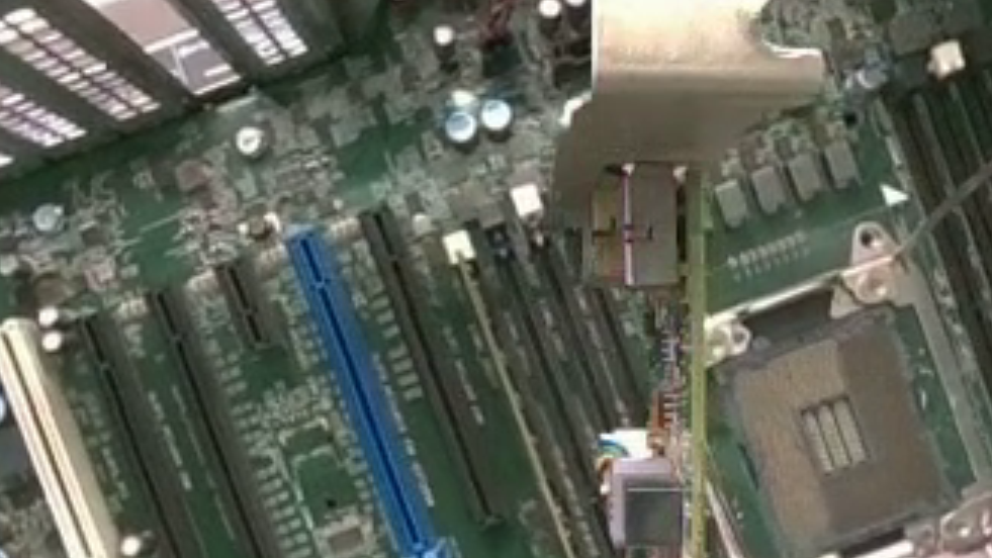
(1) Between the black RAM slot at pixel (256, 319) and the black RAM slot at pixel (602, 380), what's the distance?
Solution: 93 millimeters
